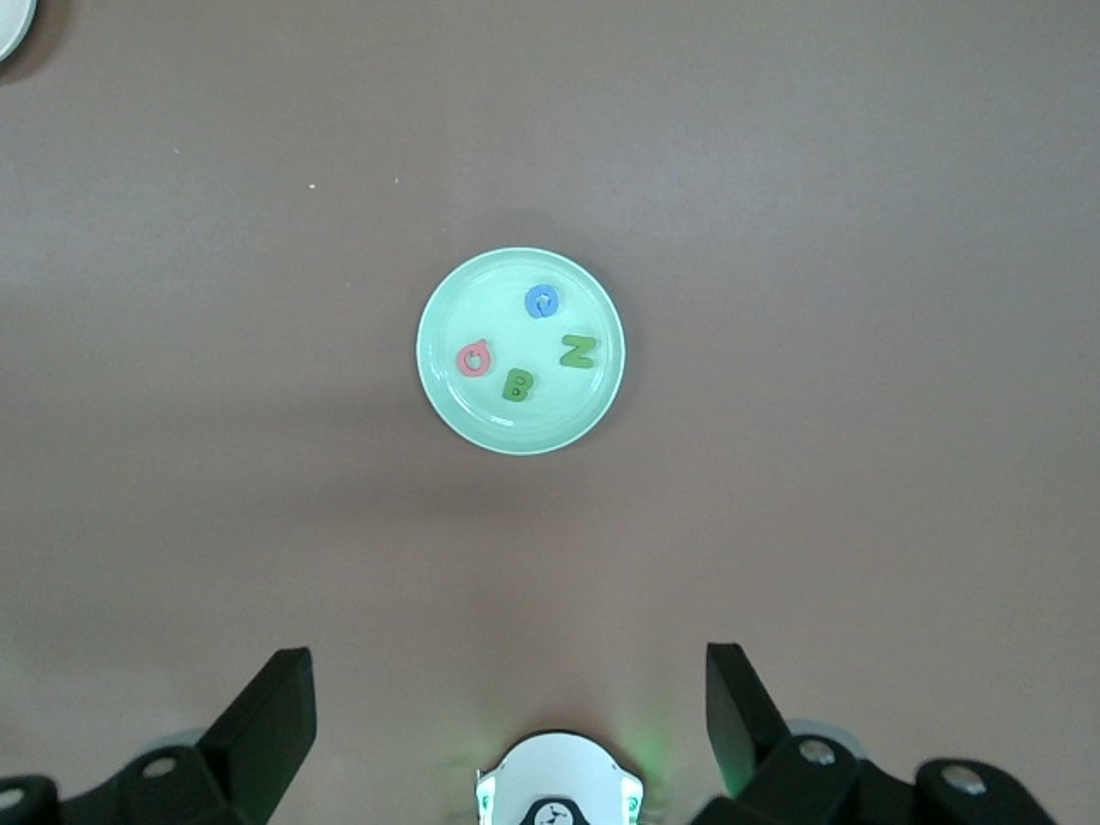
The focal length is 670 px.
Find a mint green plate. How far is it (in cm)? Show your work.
Pixel: (521, 348)
Opposite edges: (447, 278), (594, 425)
Apparent size = sqrt((594 - 447)^2 + (425 - 278)^2) = 208 px
Actual size: about 19.8 cm
Distance = focal length * actual size / apparent size = 670 * 19.8 / 208 = 63.8 cm
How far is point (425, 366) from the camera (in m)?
0.643
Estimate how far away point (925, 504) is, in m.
0.673
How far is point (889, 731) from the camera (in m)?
0.728
